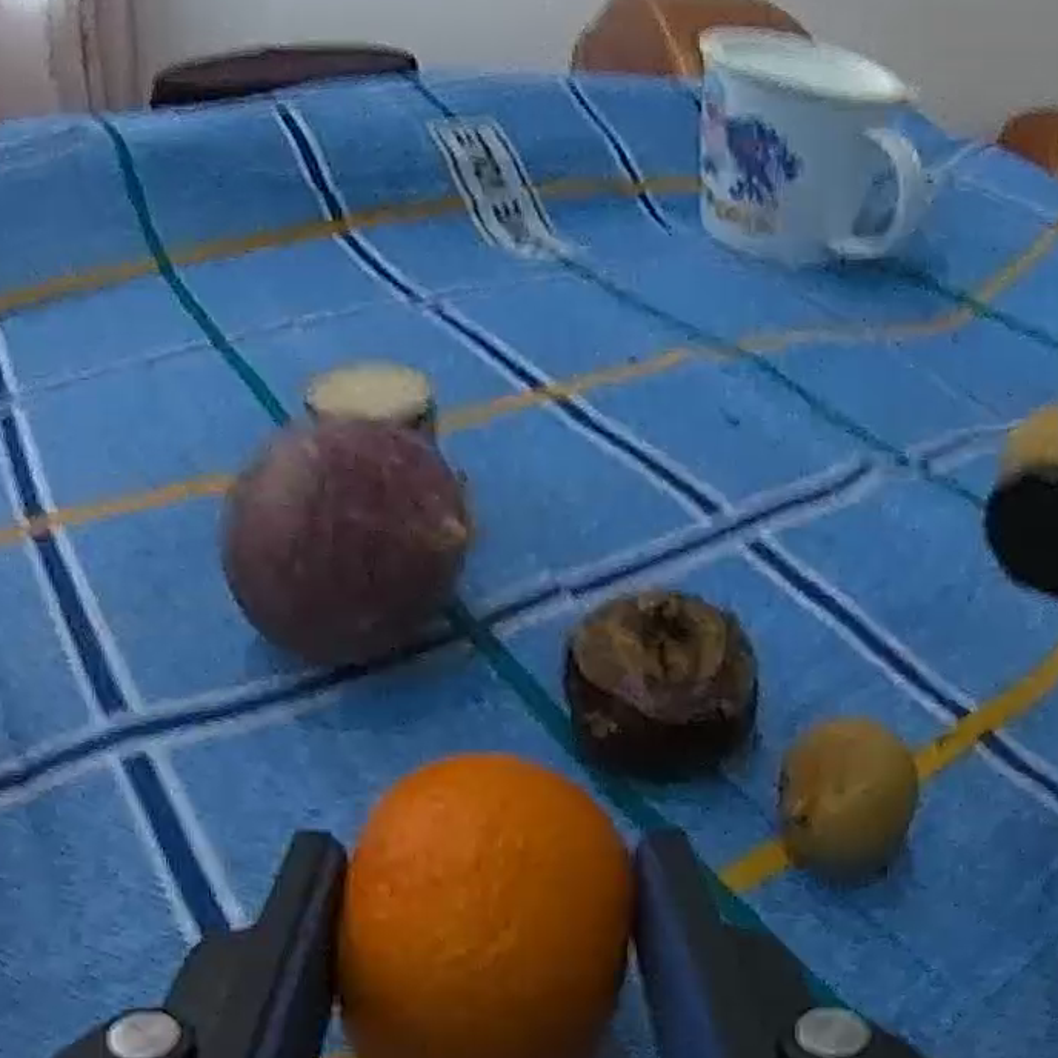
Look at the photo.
### Horizontally, relative to the orange at (x=494, y=883), is the dark brown fruit at (x=655, y=668) left or right in the picture?
A) right B) left
A) right

### Thinking about the dark brown fruit at (x=655, y=668), would the orange at (x=494, y=883) need to go farther away from the camera or closer to the camera to end up in the same spot?
A) farther B) closer
A) farther

### Is the dark brown fruit at (x=655, y=668) too big across to fit between gripper fingers set to 2 centimeters?
A) Yes B) No
A) Yes

### Judging by the image, which way, down or up, should the dark brown fruit at (x=655, y=668) go to reach the orange at (x=494, y=883)?
A) up B) down
B) down

